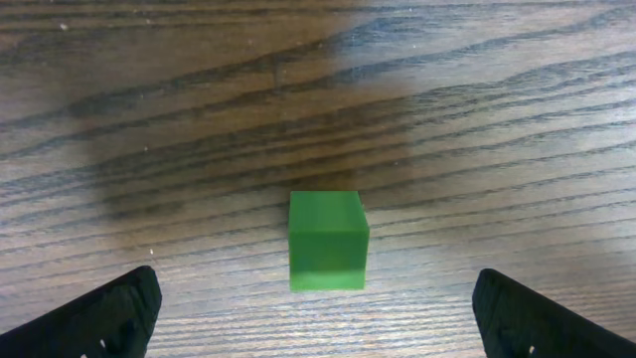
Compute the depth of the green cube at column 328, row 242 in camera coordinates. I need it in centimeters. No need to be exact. 10 cm.
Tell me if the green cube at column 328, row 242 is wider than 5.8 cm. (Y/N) N.
